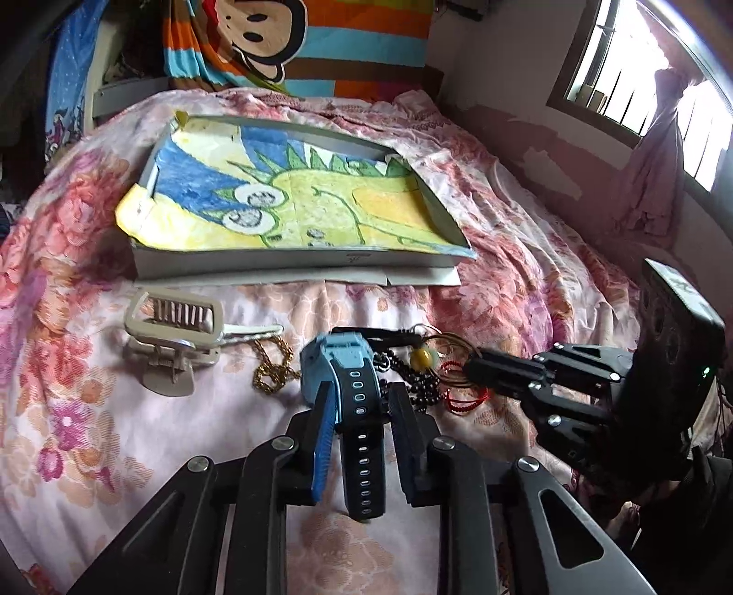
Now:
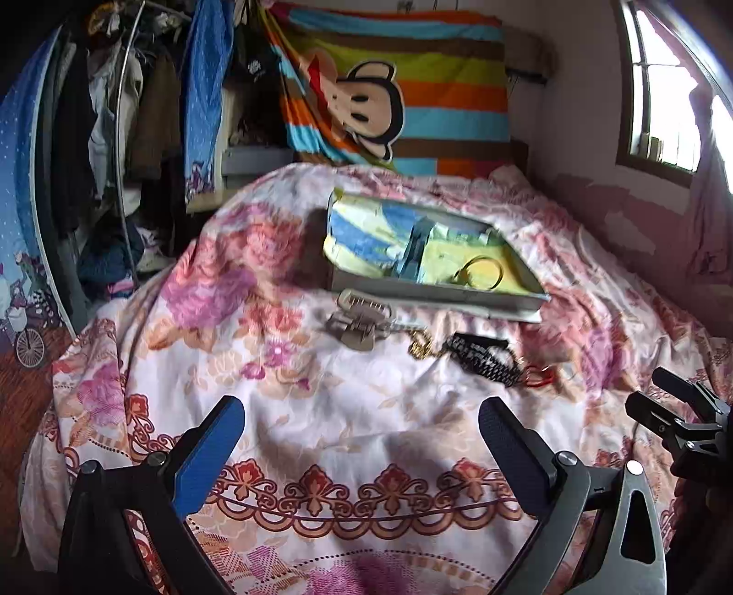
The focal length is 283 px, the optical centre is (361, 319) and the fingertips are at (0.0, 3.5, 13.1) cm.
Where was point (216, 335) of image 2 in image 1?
[4, 410]
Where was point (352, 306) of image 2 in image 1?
[147, 321]
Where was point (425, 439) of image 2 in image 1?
out of view
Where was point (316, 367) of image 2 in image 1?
[115, 448]
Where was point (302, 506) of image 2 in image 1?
out of view
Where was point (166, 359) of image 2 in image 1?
out of view
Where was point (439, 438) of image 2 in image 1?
out of view
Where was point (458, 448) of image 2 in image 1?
out of view
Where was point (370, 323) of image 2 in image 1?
[175, 349]
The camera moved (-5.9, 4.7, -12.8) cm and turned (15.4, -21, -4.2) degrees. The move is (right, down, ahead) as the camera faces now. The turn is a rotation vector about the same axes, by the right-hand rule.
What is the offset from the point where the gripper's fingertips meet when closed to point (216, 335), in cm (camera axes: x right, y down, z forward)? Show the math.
Match in image 1: (4, 410)
Lens distortion: too large to triangulate
Depth ≈ 23.9 cm
Right of the camera ≈ -13.6 cm
Down from the camera ≈ 1.5 cm
Offset = (right, down, depth) − fingertips = (-13.6, 1.5, 23.9) − (0.0, 3.5, 13.1) = (-13.6, -2.0, 10.8) cm
Between the fingers? no
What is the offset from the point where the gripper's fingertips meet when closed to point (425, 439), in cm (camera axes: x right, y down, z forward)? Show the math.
Match in image 1: out of view, so can't triangulate
Depth ≈ 16.8 cm
Right of the camera ≈ 4.1 cm
Down from the camera ≈ 7.8 cm
Offset = (right, down, depth) − fingertips = (4.1, 7.8, 16.8) − (0.0, 3.5, 13.1) = (4.1, 4.3, 3.7) cm
Between the fingers? no
